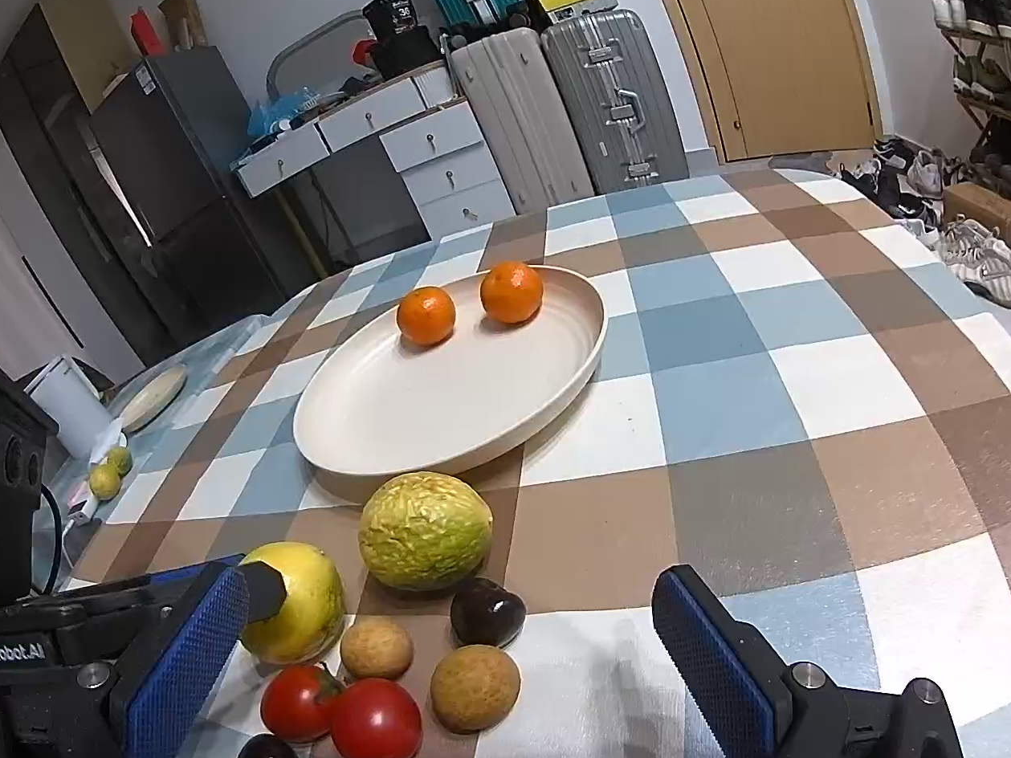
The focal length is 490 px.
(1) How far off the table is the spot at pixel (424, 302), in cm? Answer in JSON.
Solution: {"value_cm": 3.6}
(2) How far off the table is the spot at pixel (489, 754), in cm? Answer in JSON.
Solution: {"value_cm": 0.0}
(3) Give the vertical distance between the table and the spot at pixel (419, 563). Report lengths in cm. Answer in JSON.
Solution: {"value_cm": 3.0}
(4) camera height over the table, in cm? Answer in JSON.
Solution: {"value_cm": 15.5}
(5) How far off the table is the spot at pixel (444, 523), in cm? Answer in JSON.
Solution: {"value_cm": 3.6}
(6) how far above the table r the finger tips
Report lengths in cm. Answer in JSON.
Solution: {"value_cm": 5.4}
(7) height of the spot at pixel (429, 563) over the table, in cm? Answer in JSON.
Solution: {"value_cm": 2.8}
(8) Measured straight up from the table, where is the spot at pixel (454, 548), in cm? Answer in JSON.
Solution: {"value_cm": 2.8}
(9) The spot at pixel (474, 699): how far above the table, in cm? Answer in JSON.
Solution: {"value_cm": 2.1}
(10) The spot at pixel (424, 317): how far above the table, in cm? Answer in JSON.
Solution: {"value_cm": 2.9}
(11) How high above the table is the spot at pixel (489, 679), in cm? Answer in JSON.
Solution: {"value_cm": 2.2}
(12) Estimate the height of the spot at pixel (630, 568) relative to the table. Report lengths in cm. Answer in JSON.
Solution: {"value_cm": 0.0}
